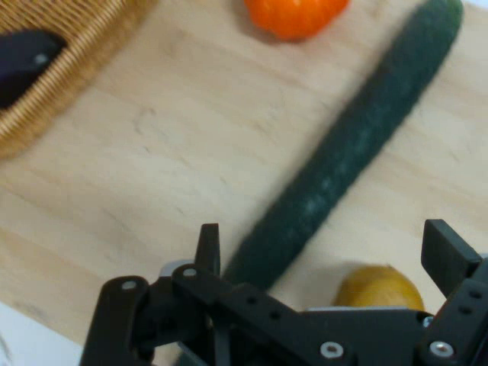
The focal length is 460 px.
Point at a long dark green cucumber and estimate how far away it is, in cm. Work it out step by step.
Pixel: (357, 146)
Opposite edges: (329, 129), (371, 160)
Apparent size = sqrt((371 - 329)^2 + (160 - 129)^2) = 52 px
Real size: about 3.6 cm
Depth = focal length * real size / apparent size = 460 * 3.6 / 52 = 31.8 cm
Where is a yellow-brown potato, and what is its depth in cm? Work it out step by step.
Pixel: (379, 287)
Opposite edges: (341, 284), (416, 288)
Apparent size = sqrt((416 - 341)^2 + (288 - 284)^2) = 75 px
Real size: about 4.4 cm
Depth = focal length * real size / apparent size = 460 * 4.4 / 75 = 27.0 cm
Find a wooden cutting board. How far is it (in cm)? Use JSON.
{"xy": [152, 176], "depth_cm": 32.6}
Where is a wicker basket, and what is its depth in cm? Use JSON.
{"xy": [68, 68], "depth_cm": 29.3}
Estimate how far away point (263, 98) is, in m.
0.340
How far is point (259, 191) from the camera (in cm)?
32.2
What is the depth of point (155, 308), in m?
0.127
